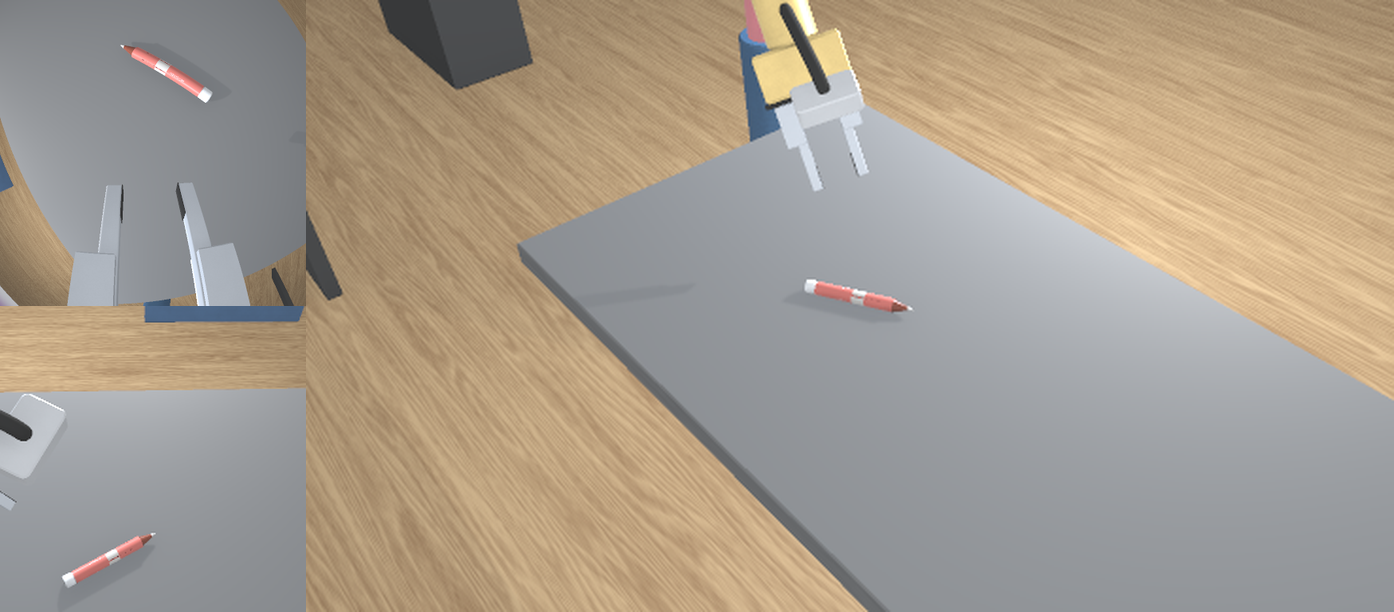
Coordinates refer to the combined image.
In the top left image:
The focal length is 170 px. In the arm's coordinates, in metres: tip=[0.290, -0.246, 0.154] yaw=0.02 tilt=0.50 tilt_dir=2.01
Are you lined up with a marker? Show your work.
Marker: pixel (170, 72)
Going straight down, the gripper lands at: (159, 162)
Gap right in the picture ≈ 0.015 m
Gap up in the picture ≈ 0.104 m
Picture right, in the arm's axes = (cos(yaw), sin(yaw)) = (cos(0.02), sin(0.02)) = (1.000, 0.020)
Picture up, in the arm's axes = (-sin(yaw), cos(yaw)) = (-0.020, 1.000)
Move = gap right * picture right + gap up * picture up = 0.015 * (1.000, 0.020) + 0.104 * (-0.020, 1.000) = (0.013, 0.104) m
Goal = tip + move = (0.290, -0.246) + (0.013, 0.104) = (0.303, -0.142) m
Length of the move = sqrt(0.013^2 + 0.104^2) = 0.105 m
Lined up (within 0.02 m)? 0.105 >= 0.02, so no
